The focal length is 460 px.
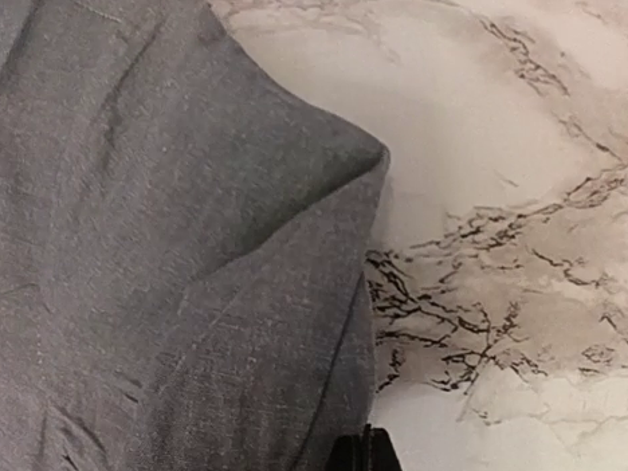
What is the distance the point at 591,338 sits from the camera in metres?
0.14

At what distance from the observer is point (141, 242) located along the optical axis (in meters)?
0.15

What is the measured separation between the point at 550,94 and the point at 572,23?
3.7cm

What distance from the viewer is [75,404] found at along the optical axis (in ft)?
0.48

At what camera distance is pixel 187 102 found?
6.21 inches

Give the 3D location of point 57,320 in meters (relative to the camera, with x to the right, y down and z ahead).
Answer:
(-0.095, 0.031, 0.151)

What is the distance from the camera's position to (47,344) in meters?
0.15

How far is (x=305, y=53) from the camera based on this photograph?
0.518 ft

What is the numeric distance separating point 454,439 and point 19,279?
16.9cm

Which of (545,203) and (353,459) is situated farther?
(545,203)

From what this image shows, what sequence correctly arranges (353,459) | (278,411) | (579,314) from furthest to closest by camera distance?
1. (579,314)
2. (278,411)
3. (353,459)

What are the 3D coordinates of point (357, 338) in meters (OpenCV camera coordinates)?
(0.012, 0.029, 0.125)

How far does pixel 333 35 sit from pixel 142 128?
0.254 feet

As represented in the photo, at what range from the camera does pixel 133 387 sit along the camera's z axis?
0.15 meters

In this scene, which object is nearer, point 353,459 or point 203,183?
point 353,459

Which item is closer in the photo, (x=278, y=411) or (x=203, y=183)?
(x=278, y=411)

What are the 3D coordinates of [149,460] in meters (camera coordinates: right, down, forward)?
(-0.044, 0.060, 0.109)

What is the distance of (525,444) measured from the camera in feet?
0.46

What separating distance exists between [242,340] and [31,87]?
5.60 inches

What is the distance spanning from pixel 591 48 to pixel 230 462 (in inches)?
7.54

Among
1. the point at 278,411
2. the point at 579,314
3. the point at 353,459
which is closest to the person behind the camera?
the point at 353,459

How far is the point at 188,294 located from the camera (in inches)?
5.26

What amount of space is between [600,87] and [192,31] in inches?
6.28
